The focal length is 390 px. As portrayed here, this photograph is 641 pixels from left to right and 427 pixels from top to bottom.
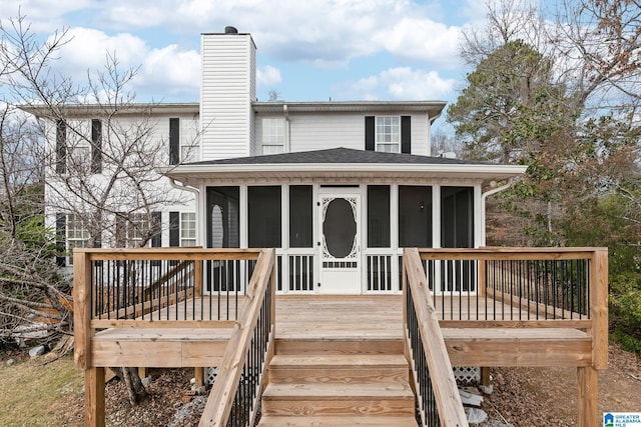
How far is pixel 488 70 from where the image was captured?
48.2ft

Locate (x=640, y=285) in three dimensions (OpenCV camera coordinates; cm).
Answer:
(632, 142, 762)

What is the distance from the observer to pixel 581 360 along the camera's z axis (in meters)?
3.73

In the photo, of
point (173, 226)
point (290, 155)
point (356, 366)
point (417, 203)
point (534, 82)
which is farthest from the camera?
point (534, 82)

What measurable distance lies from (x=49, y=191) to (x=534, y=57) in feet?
49.2

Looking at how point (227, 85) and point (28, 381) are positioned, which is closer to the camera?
point (28, 381)

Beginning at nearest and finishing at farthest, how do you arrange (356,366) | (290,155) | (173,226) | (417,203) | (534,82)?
(356,366), (417,203), (290,155), (173,226), (534,82)

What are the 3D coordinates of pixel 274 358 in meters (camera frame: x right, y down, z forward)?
(-0.44, 1.39, 3.71)

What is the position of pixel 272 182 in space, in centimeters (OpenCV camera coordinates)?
(-84, -55, 679)

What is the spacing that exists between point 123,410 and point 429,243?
554 cm

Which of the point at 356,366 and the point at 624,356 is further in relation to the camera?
the point at 624,356

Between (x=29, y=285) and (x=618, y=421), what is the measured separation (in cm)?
838

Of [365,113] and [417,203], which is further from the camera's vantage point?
[365,113]

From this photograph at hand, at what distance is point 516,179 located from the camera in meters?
11.4

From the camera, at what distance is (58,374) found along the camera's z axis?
7230mm

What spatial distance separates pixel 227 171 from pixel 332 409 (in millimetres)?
4101

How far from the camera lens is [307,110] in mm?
11562

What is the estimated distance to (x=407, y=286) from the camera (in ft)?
12.2

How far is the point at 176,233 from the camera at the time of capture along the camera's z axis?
11.5 m

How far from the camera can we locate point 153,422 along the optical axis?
5.42 metres

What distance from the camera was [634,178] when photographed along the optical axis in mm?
8500

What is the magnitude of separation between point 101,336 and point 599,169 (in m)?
9.94

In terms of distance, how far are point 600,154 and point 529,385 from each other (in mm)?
6082
